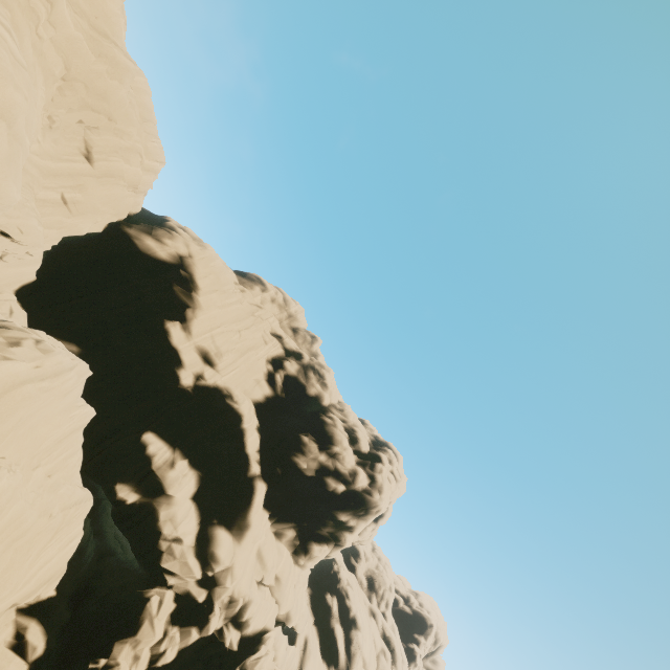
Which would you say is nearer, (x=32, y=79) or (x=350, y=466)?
(x=32, y=79)

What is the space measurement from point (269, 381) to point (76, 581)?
20.6 m

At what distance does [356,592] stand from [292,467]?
3215 centimetres

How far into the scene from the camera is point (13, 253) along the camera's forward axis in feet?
61.7

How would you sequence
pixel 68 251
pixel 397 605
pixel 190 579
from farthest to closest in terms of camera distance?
1. pixel 397 605
2. pixel 68 251
3. pixel 190 579

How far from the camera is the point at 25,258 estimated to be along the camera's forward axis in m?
19.8

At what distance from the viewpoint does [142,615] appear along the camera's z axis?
17547 mm

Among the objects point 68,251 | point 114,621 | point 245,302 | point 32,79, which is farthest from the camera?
point 245,302

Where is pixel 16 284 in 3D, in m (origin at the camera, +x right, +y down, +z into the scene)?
(-20.04, -3.19, 21.06)

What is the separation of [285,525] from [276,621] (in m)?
6.12

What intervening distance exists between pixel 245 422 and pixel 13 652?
1564 centimetres

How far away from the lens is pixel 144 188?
88.4 ft

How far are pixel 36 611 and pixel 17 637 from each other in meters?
0.92

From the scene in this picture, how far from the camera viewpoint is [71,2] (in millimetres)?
15102

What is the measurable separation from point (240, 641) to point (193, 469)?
35.1 feet

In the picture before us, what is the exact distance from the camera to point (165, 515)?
20938mm

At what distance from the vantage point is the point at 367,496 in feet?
104

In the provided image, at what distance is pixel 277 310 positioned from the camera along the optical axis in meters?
44.3

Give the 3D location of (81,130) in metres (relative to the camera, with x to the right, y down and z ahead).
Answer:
(-15.39, -12.41, 20.31)

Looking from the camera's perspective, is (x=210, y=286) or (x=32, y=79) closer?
(x=32, y=79)

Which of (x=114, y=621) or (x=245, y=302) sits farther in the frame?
(x=245, y=302)

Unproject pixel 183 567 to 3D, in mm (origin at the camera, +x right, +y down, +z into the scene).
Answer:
(-8925, 13743, 19766)

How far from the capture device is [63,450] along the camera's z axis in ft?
55.0
